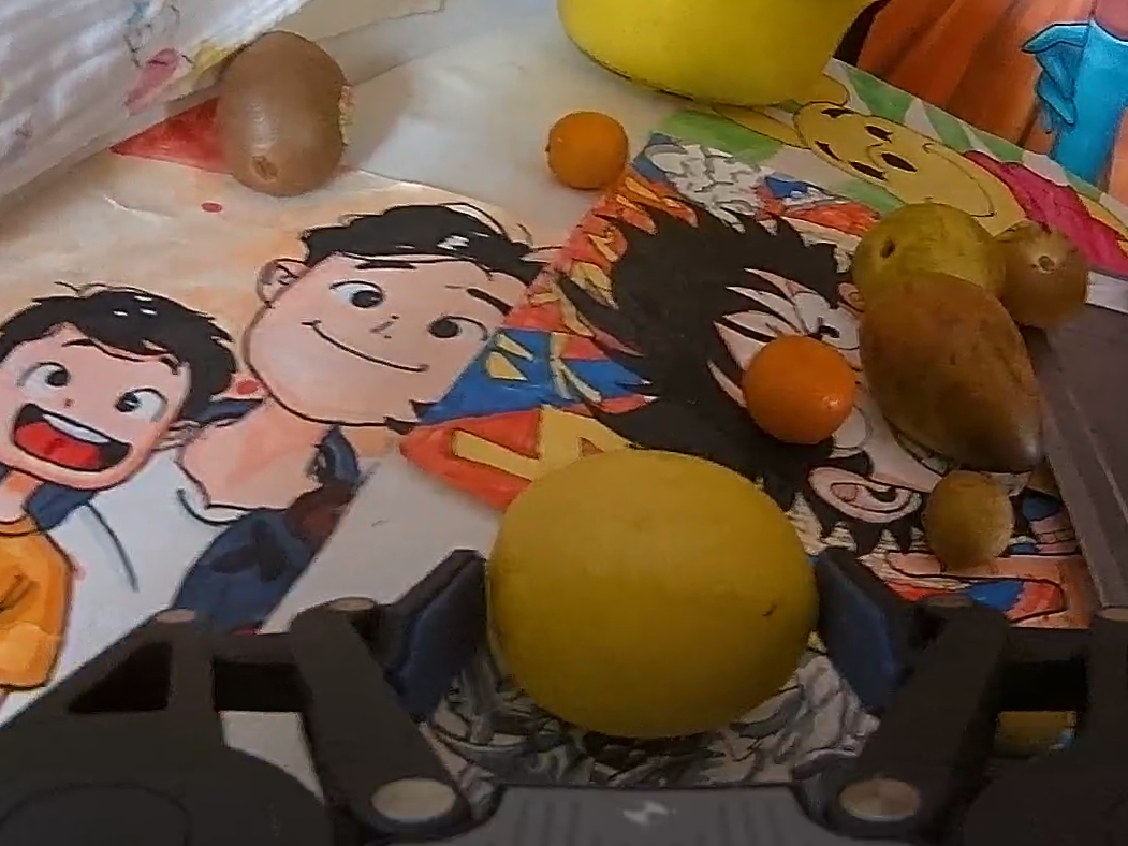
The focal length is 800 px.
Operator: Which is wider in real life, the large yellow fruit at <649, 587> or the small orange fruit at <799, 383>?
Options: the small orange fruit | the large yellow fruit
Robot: the large yellow fruit
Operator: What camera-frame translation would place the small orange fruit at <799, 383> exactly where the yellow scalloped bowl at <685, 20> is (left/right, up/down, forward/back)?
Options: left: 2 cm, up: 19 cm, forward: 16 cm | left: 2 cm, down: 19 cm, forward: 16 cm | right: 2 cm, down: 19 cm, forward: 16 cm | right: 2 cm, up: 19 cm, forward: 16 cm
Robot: left: 2 cm, up: 19 cm, forward: 16 cm
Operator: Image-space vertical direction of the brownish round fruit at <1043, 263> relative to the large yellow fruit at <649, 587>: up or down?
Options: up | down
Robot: up
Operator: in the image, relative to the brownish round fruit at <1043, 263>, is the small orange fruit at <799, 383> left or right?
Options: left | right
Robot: left
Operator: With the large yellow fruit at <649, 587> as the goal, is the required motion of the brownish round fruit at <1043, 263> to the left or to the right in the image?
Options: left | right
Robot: left
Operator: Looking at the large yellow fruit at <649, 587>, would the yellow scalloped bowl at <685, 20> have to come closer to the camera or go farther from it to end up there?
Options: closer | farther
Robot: closer
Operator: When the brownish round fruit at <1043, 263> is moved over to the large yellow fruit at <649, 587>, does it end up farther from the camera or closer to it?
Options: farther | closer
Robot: closer
